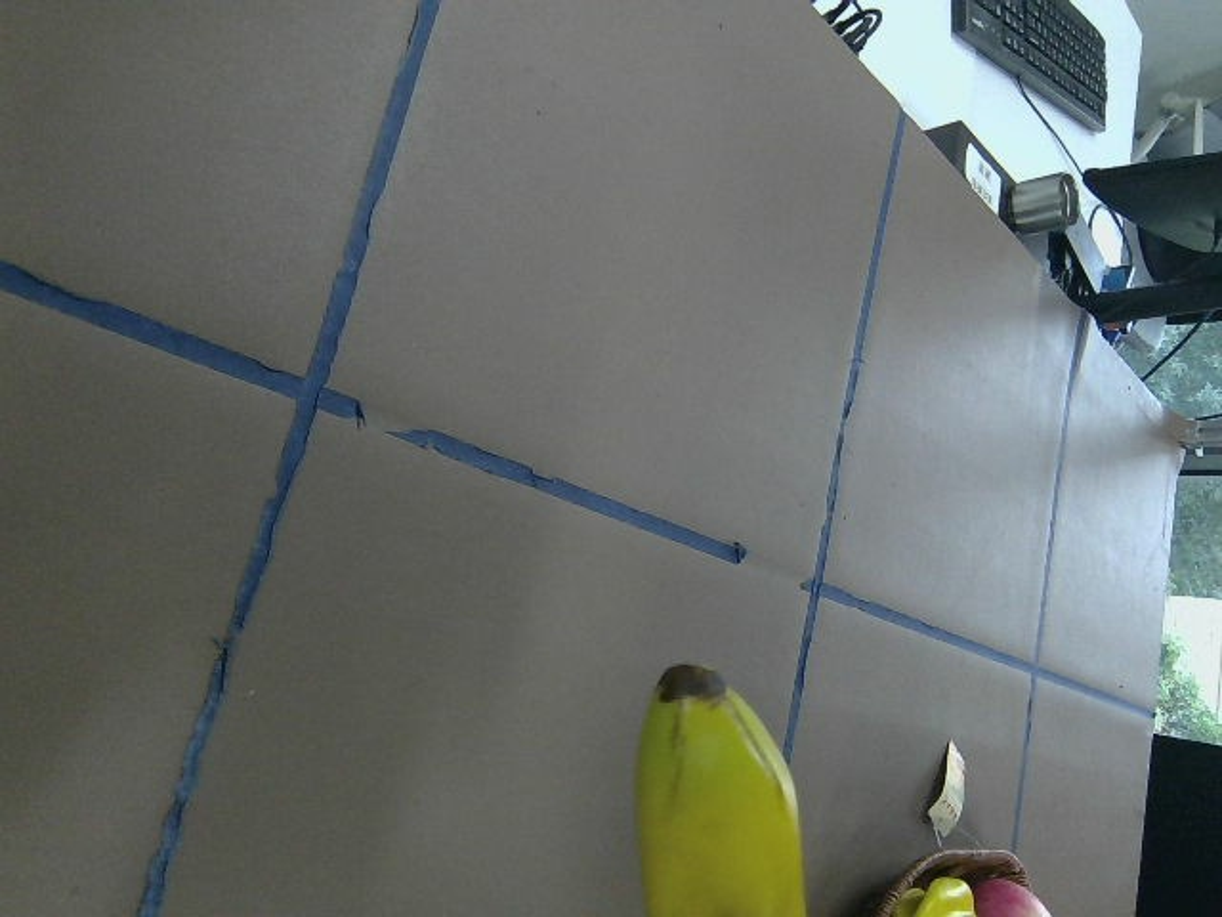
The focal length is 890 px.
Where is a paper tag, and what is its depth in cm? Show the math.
Location: (944, 812)
Opposite edges: (938, 833), (961, 756)
Apparent span = √((961 - 938)² + (833 - 756)²) = 80 px
Real span ≈ 7.0 cm
Depth = focal length × real span / apparent span = 890 × 7.0 / 80 = 77.9 cm
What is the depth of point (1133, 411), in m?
1.110
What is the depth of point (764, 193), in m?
0.601
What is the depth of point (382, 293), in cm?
40.8
